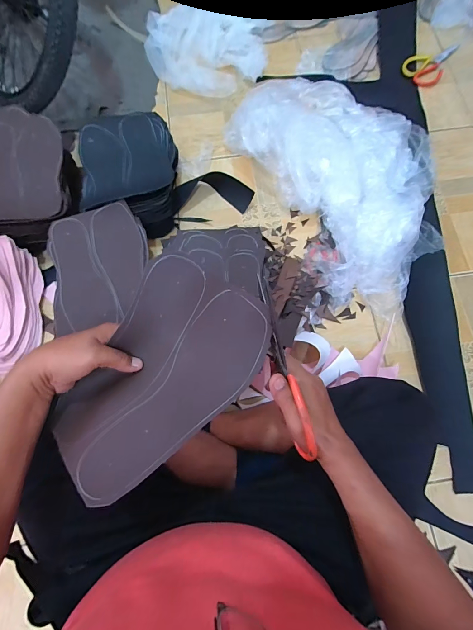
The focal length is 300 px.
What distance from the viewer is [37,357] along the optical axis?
0.306 meters

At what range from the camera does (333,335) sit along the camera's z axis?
2.063 feet

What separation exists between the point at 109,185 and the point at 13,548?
0.644m

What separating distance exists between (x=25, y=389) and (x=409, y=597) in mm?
438

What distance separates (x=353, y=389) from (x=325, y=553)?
0.224 meters

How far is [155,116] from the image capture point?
0.688m

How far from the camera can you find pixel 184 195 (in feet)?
2.290

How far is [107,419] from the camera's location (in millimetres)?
327

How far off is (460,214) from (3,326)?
3.401ft

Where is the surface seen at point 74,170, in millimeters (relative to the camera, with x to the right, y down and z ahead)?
(-388, -347, 713)

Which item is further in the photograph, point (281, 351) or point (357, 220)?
point (357, 220)

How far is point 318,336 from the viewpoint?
0.603 metres

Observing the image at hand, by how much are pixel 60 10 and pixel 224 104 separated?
0.385 meters

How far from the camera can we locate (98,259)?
0.587m

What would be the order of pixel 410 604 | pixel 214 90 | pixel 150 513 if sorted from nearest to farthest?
pixel 410 604
pixel 150 513
pixel 214 90

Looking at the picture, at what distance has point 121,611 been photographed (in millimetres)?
221

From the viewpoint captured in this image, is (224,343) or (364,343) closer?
(224,343)

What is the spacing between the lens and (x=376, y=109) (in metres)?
0.747

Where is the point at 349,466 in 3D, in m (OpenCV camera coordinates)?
(0.126, 0.170, 0.329)

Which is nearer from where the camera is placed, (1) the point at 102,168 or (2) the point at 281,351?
(2) the point at 281,351

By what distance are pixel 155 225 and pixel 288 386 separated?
0.522m

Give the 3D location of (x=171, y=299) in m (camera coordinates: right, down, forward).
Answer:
(-0.078, -0.019, 0.359)

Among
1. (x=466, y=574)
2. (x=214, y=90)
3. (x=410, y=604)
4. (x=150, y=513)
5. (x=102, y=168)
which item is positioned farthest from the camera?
(x=214, y=90)
